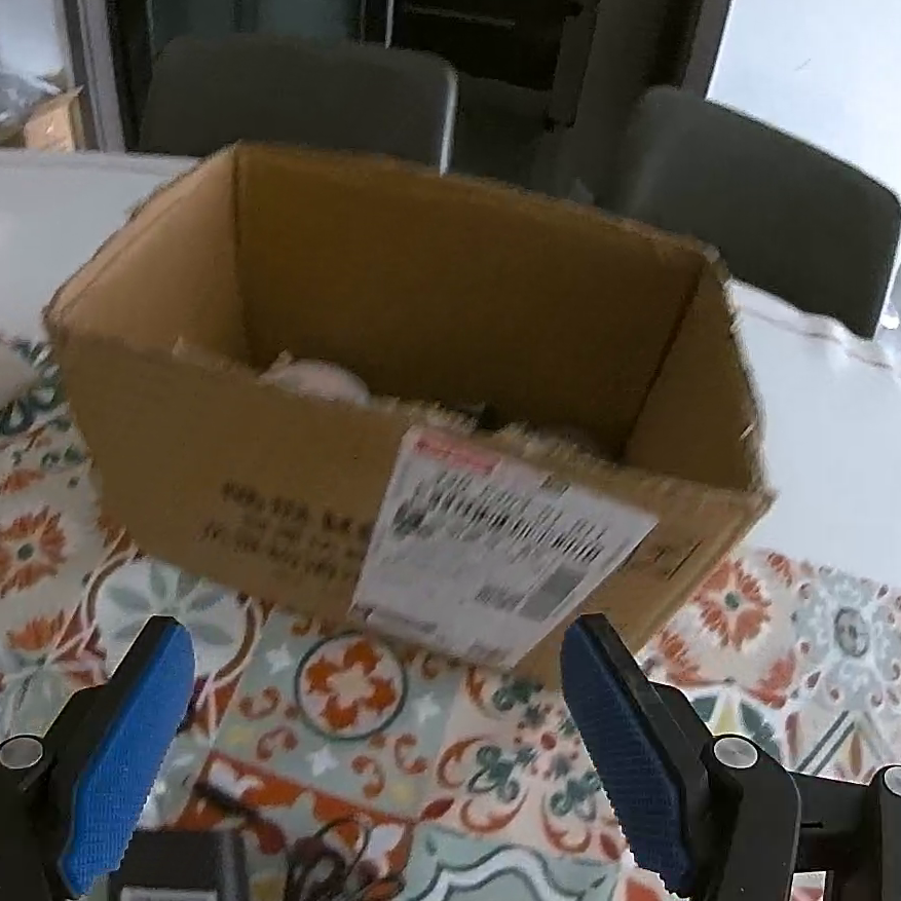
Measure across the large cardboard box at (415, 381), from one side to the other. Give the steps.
True span ≈ 19.9 cm
Edges: (348, 619), (472, 180)
Span in the image = √((472 - 348)² + (619 - 180)²) = 456 px
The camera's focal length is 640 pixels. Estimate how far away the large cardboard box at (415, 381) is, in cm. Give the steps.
Distance = focal length × true span / span in the image = 640 × 19.9 / 456 = 27.9 cm
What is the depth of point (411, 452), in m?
0.17
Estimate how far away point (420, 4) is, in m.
2.58
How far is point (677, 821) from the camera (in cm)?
6.2
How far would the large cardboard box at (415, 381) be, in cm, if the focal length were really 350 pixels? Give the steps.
Distance = focal length × true span / span in the image = 350 × 19.9 / 456 = 15.3 cm
